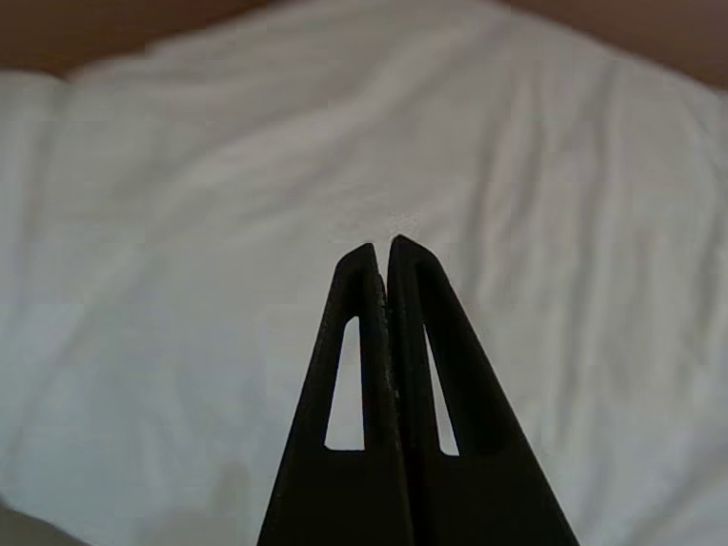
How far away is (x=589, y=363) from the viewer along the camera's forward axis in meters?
0.679

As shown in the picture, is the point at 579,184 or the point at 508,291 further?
the point at 579,184

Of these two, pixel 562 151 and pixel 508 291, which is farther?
pixel 562 151

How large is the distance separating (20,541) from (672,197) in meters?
1.252

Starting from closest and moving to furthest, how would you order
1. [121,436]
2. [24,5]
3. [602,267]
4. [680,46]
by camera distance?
1. [121,436]
2. [602,267]
3. [24,5]
4. [680,46]

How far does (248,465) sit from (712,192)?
1.069 m

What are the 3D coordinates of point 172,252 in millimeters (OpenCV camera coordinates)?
(-197, -22, 627)

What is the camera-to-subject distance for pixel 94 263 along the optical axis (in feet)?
1.930

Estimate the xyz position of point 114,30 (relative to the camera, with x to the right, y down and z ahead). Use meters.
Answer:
(-0.822, -0.802, 2.006)

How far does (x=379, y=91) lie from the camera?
108.9 cm

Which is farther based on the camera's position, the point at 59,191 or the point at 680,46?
the point at 680,46

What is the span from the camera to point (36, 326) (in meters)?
0.536

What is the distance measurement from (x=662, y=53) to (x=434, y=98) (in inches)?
63.40

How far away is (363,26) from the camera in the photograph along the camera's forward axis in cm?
134.2

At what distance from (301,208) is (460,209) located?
248 millimetres

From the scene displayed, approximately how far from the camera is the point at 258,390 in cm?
57.4

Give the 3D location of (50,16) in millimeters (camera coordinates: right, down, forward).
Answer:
(-902, -737, 1736)

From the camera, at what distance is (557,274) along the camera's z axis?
80.9 centimetres

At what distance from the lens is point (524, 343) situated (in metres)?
0.672

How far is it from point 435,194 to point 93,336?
0.505 metres

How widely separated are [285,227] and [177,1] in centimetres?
192.3

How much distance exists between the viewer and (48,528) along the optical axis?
3.188ft

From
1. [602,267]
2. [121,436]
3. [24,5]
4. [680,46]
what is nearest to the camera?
[121,436]
